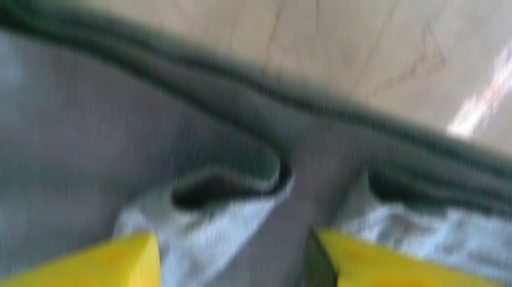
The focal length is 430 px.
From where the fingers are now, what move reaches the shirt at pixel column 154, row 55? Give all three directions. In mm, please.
Travel 19 mm left, 33 mm up and 32 mm forward.
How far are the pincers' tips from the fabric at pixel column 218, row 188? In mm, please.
It's 17 mm.
